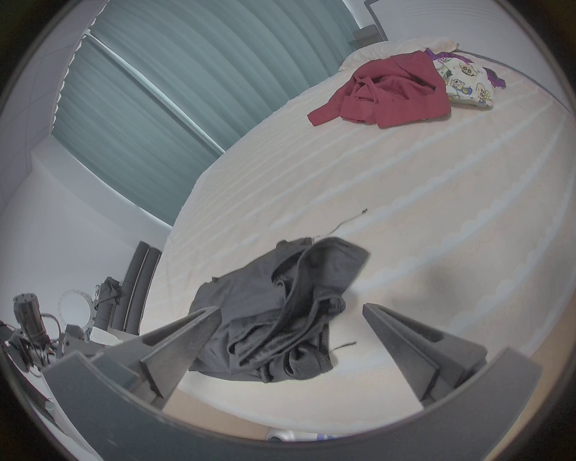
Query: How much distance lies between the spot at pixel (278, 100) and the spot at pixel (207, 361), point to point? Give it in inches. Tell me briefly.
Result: Estimated: 66.4 inches.
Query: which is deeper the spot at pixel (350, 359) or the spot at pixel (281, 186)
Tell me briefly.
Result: Probably the spot at pixel (281, 186).
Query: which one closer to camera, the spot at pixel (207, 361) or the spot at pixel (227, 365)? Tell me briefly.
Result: Looks like the spot at pixel (227, 365).
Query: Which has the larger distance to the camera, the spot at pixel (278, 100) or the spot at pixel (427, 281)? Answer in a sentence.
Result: The spot at pixel (278, 100) is the more distant one.
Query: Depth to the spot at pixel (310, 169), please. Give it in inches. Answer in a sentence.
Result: The depth is 12.5 inches.
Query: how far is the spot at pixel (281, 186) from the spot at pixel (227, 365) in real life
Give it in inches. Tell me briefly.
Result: roughly 13.4 inches
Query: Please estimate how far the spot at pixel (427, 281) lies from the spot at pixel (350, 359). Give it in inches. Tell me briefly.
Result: Best guess: 4.2 inches.
